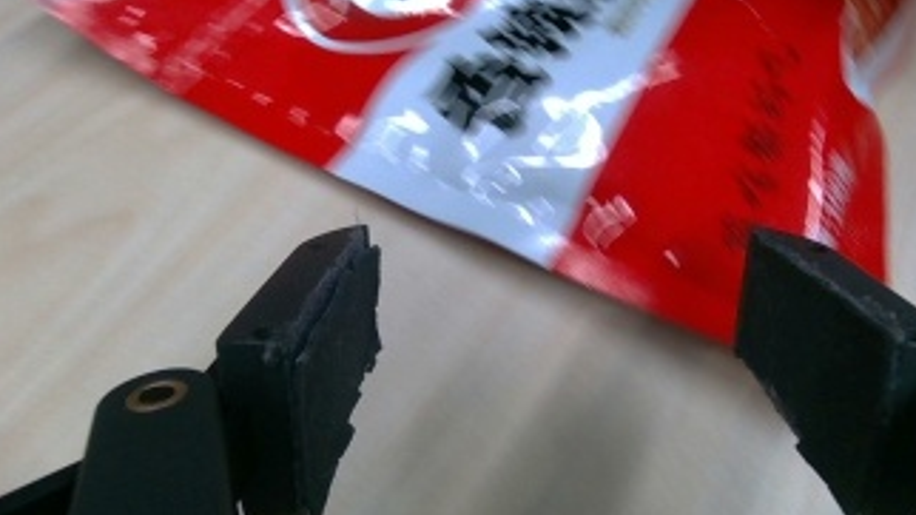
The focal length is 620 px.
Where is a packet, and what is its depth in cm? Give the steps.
Pixel: (576, 66)
Edges: (47, 8), (880, 134)
Size in the image = √((880 - 47)² + (134 - 8)²) = 842 px
Physical size ≈ 21.6 cm
Depth = focal length × physical size / size in the image = 620 × 21.6 / 842 = 15.9 cm
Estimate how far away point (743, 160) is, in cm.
13.7
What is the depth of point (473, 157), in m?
0.147
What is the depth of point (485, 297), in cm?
14.1
